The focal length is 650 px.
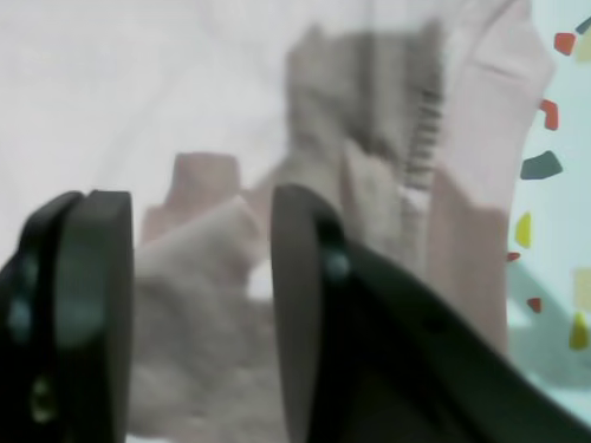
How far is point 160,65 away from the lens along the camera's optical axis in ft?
0.657

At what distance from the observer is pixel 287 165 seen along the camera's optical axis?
200mm

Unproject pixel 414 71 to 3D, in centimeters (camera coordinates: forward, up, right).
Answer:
(20.2, 4.4, 3.4)

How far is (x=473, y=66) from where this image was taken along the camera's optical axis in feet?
0.663

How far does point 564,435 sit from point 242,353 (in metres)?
0.125

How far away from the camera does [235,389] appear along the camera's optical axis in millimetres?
182

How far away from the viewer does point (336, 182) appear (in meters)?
0.200

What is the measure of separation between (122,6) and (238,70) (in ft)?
0.138

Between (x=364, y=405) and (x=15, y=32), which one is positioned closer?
(x=364, y=405)

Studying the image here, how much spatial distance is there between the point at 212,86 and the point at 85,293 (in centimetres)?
12.7

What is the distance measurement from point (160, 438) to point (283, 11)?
0.134 m

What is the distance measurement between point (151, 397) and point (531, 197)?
0.418 feet

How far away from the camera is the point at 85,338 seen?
3.27 inches

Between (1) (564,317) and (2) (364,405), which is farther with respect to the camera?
(1) (564,317)

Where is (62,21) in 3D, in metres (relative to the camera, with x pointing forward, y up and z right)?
(0.198, 0.063, -0.074)

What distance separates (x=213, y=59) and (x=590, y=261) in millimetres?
129

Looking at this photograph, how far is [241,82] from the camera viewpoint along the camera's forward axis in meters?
0.202

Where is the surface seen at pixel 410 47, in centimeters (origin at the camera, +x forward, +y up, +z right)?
(20.4, 5.2, 3.3)

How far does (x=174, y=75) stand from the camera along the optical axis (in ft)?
0.657

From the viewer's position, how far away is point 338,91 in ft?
0.668
